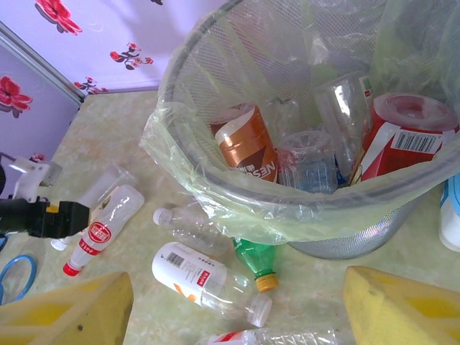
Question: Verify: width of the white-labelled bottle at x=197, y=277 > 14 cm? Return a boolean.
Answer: false

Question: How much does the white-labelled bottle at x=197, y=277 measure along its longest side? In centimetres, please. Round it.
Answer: around 19 cm

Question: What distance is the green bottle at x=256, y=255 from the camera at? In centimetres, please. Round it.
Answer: around 40 cm

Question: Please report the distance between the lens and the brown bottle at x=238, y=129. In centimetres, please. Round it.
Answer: around 27 cm

